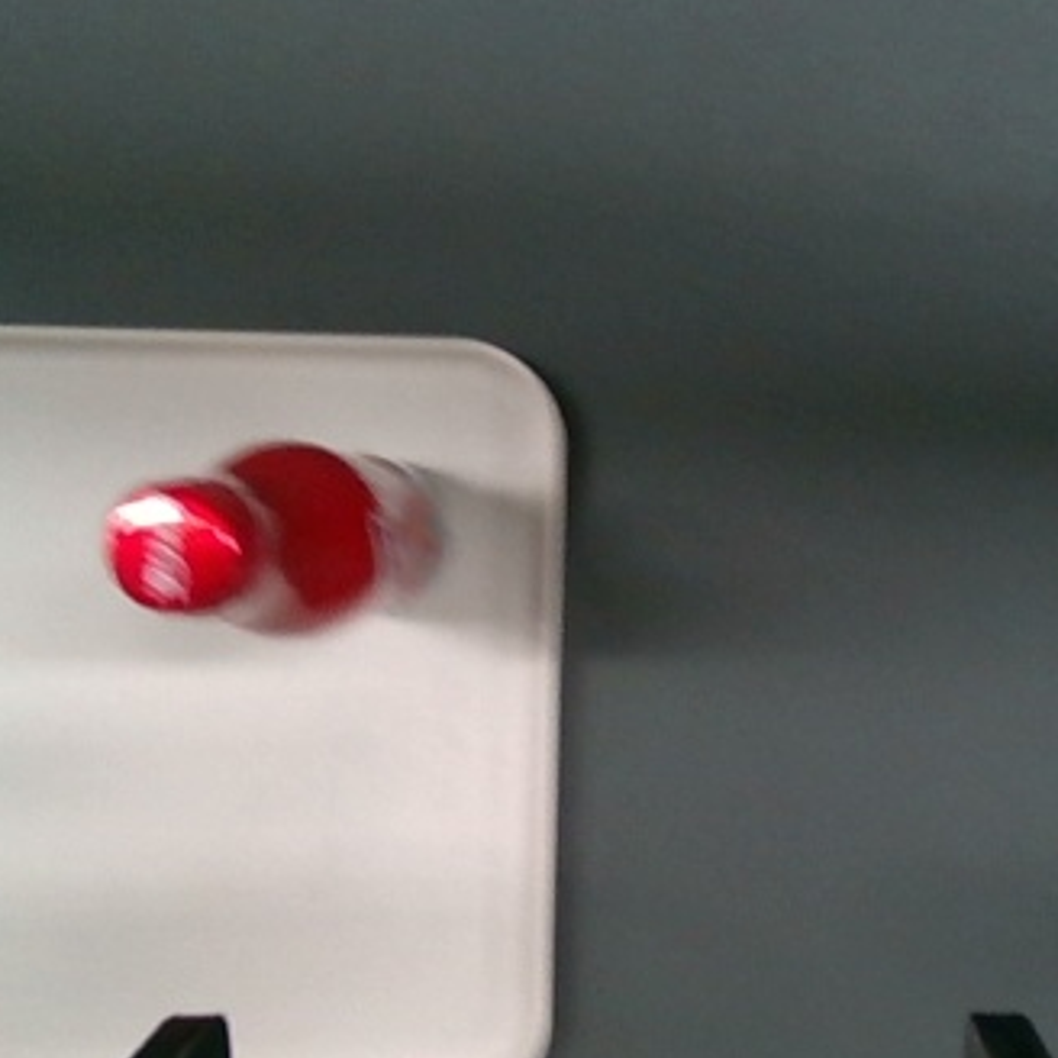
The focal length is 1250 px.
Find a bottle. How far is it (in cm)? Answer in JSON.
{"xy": [301, 537], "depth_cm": 28.1}
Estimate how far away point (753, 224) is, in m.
0.43
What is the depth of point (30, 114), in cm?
41.8
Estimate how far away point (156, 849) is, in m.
0.43
